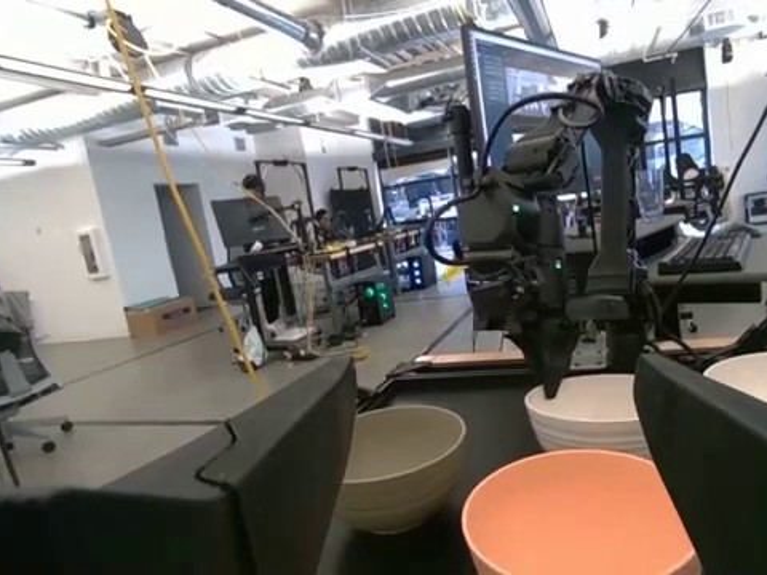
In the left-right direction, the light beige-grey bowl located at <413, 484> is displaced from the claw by 4 cm left.
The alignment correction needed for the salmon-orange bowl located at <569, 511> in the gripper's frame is 8 cm right and 23 cm down.
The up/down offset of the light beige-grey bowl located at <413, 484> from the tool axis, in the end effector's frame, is 23 cm down.
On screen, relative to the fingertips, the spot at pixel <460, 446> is lower.
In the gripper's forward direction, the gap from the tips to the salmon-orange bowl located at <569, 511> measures 21 cm.
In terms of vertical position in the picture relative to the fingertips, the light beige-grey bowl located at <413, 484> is further down.
